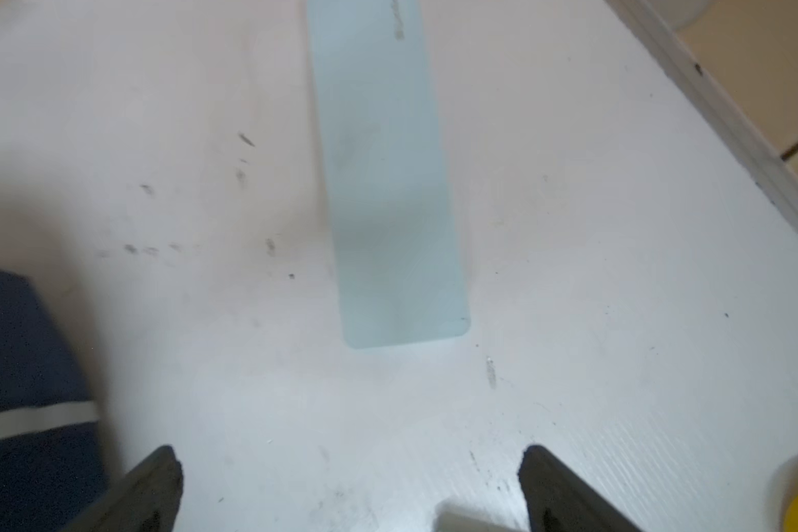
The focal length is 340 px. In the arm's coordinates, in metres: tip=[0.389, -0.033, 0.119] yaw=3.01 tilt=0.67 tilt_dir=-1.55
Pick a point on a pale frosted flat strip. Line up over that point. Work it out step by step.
Pale frosted flat strip: pixel (386, 171)
Where the gripper would land: (368, 402)
Gap right in the picture: about 0.013 m
Gap up in the picture: about 0.124 m
Picture right, in the arm's axes = (cos(yaw), sin(yaw)) = (cos(3.01), sin(3.01)) = (-0.991, 0.131)
Picture up, in the arm's axes = (-sin(yaw), cos(yaw)) = (-0.131, -0.991)
Move = gap right * picture right + gap up * picture up = 0.013 * (-0.991, 0.131) + 0.124 * (-0.131, -0.991) = (-0.029, -0.121) m
New position = tip + move = (0.389, -0.033) + (-0.029, -0.121) = (0.360, -0.154) m
Distance to move = sqrt((-0.029)^2 + (-0.121)^2) = 0.124 m
Lined up before moving (within 0.02 m)? 0.124 >= 0.02, so no
